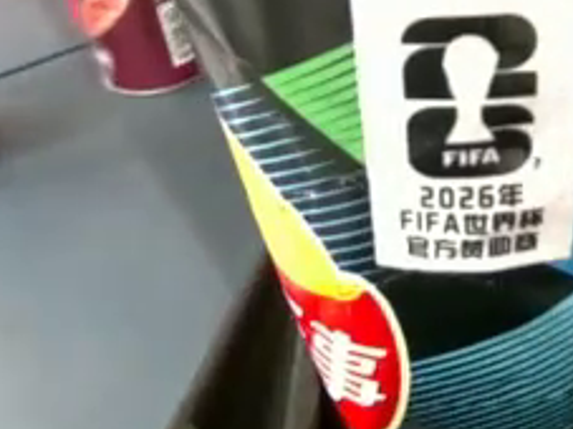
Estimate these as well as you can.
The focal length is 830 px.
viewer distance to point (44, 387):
30.7 cm
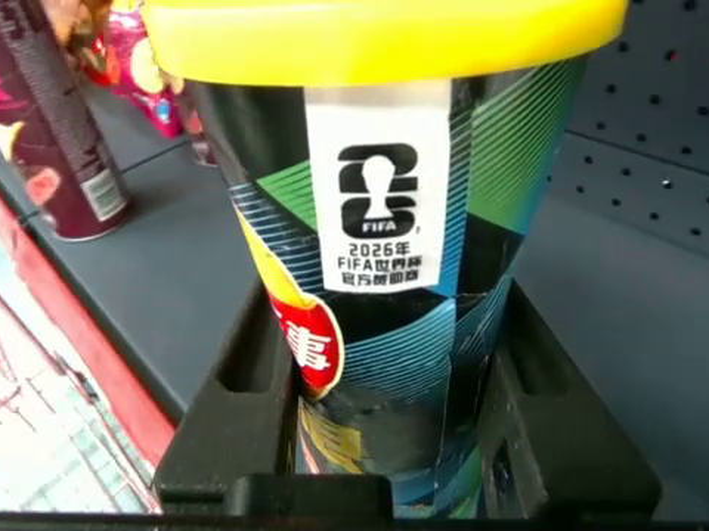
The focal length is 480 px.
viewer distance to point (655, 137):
28.8 cm
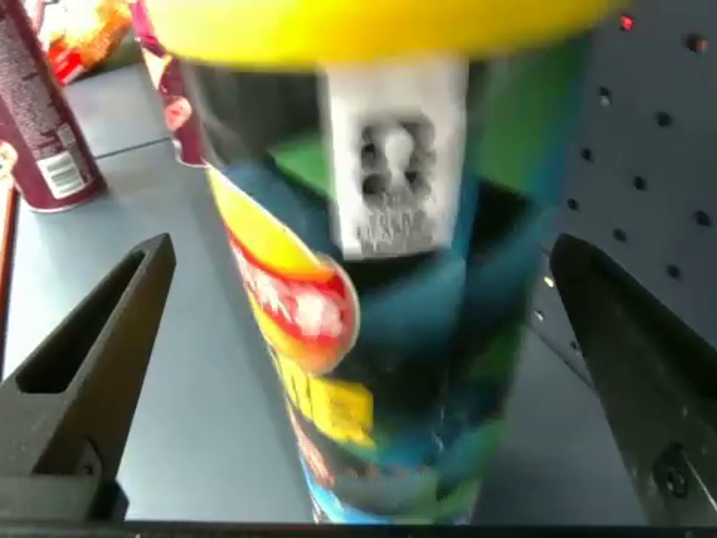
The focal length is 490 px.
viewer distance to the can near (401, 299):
8.1 cm
